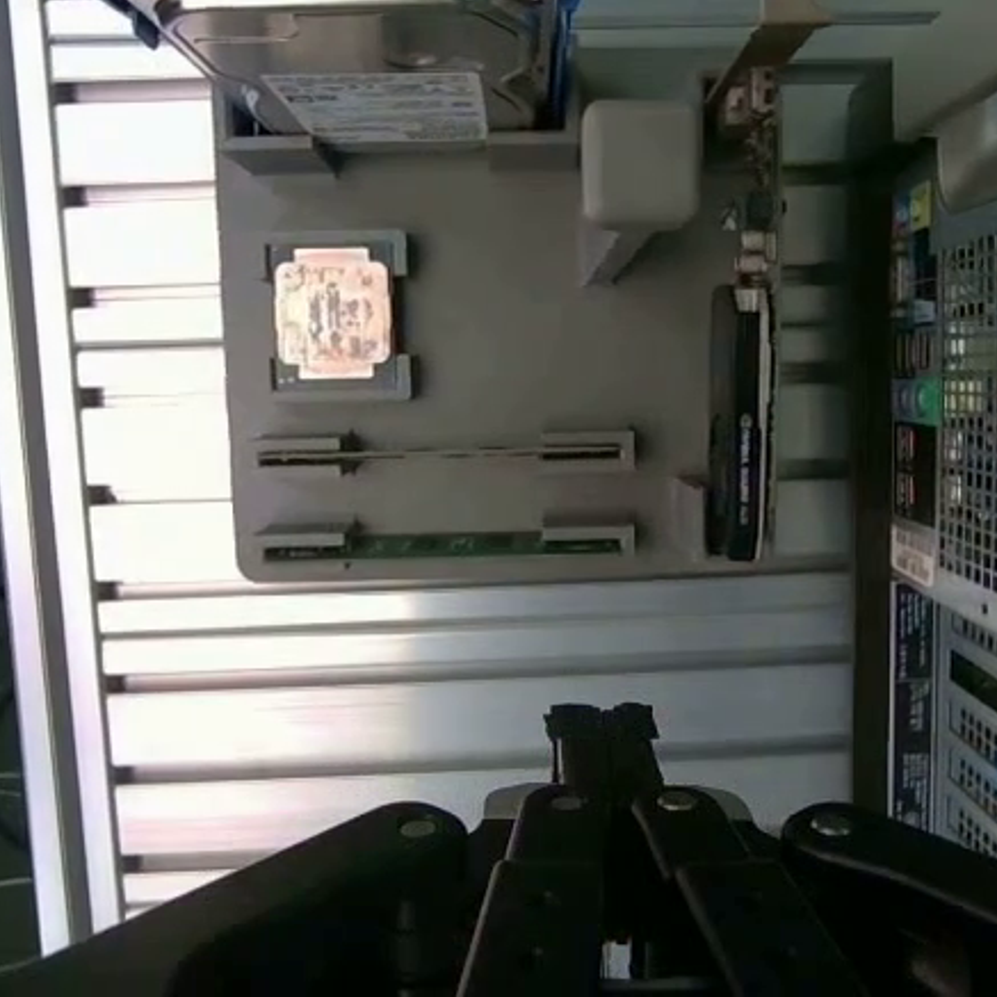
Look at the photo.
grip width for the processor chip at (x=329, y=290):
4.4 cm.
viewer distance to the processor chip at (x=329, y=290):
33.8 cm.
